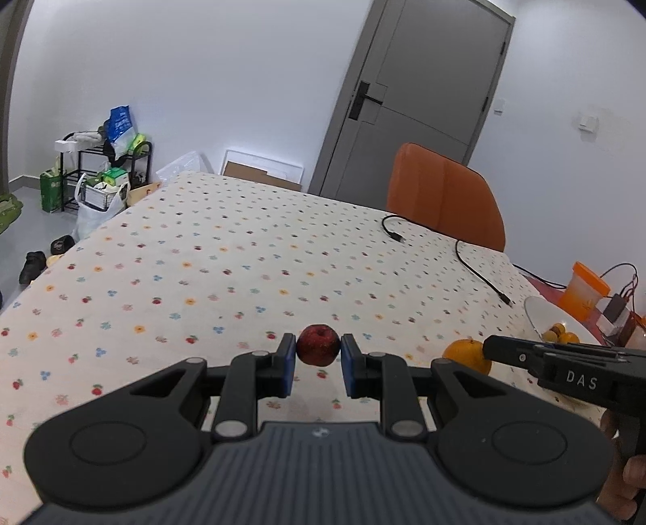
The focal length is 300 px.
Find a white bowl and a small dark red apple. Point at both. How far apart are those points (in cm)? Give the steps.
White bowl: pixel (541, 314), depth ≈ 34.8 cm
Small dark red apple: pixel (319, 343), depth ≈ 14.4 cm
Offset in the image plane ≈ 32.2 cm
Depth offset = 34.8 - 14.4 = 20.4 cm
Total distance = √(offset in the image plane² + depth offset²) = √(32.2² + 20.4²) = 38.1 cm
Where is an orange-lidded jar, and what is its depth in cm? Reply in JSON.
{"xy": [575, 298], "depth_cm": 43.9}
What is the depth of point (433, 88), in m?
1.450
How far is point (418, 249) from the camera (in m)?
0.464
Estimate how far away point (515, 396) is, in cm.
6.4
